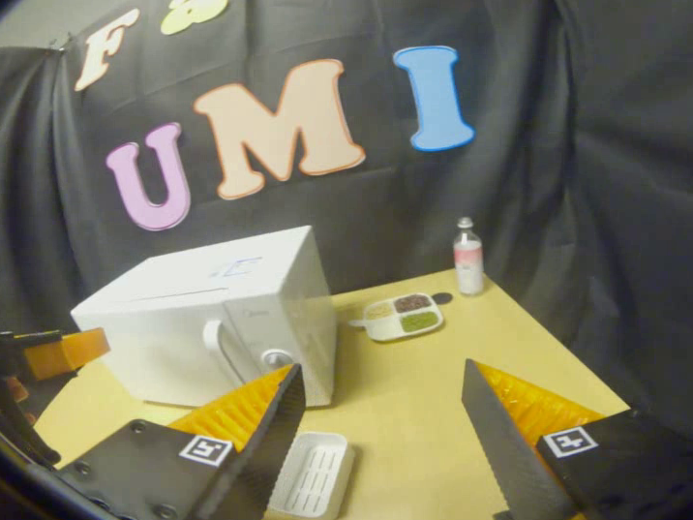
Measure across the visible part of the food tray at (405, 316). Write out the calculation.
Actual size ~ 16.3 cm
Edges: (361, 327), (438, 307)
Size in pixels = sqrt((438 - 361)**2 + (327 - 307)**2) = 80 px
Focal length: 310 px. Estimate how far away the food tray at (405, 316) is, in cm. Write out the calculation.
Depth = focal length * actual size / size in pixels = 310 * 16.3 / 80 = 63.2 cm
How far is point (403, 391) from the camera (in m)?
0.419
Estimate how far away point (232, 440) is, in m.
0.074
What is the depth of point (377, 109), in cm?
64.2
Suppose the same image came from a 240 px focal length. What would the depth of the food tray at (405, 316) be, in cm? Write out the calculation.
Depth = focal length * actual size / size in pixels = 240 * 16.3 / 80 = 48.9 cm
